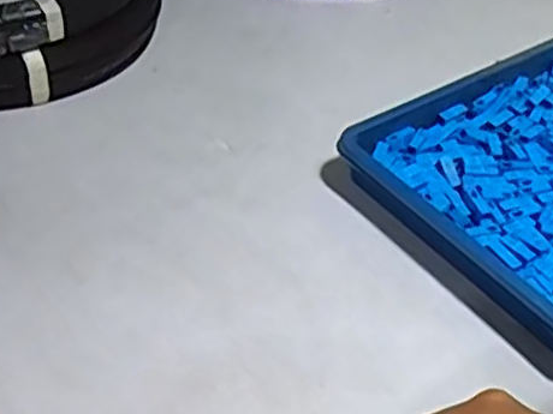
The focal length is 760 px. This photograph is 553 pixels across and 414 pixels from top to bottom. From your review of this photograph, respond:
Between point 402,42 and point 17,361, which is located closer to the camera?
point 17,361

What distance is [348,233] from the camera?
0.55 m

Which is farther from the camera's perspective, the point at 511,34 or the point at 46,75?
the point at 511,34

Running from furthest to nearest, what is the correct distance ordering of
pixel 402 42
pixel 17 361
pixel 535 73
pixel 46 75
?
pixel 402 42
pixel 535 73
pixel 46 75
pixel 17 361

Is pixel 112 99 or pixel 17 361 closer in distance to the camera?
pixel 17 361

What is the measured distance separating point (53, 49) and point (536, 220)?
37.7cm

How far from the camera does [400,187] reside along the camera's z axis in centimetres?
55.6

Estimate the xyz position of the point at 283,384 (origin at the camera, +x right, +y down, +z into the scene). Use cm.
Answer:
(0.4, 10.6, 44.1)

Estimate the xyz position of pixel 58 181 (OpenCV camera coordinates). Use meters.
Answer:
(-0.159, -0.018, 0.545)

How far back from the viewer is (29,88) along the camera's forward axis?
1.921ft

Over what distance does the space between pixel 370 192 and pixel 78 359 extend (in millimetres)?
249

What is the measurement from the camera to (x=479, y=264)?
1.684ft

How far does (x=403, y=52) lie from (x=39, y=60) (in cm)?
34.1

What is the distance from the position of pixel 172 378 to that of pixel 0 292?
125 millimetres

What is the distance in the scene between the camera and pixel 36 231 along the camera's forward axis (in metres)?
0.51

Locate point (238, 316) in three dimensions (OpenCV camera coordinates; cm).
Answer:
(-2.4, 7.0, 47.8)

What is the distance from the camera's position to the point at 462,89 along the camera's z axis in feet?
2.05

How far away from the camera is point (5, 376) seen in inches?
16.59

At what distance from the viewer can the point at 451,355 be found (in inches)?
18.44

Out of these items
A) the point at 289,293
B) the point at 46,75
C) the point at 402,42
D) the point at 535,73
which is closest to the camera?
the point at 289,293

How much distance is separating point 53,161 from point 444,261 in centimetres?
29.1

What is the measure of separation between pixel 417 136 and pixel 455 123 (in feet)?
0.13

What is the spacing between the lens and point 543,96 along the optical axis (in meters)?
0.64
